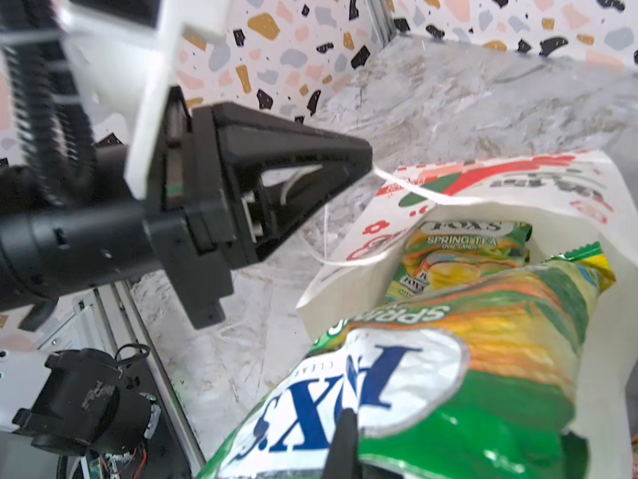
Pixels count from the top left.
Question: Which would the camera see as farther away: the green pouch at <474, 342> or the spot at <299, 382>?
Answer: Looking at the green pouch at <474, 342> and the spot at <299, 382>, the one further back is the spot at <299, 382>.

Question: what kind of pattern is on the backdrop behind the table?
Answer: it has scattered terrazzo-style chips in black, grey, pink and mustard on a pale background.

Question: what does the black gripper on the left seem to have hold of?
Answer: it seems to have hold of a white cord handle on a paper bag.

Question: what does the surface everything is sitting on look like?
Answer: it's a grey, marbled-looking surface.

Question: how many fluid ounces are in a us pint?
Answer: 16 fluid ounces

Question: In this picture, how far from the camera is the spot at <561, 48>?
Answer: The spot at <561, 48> sits 56.5cm from the camera.

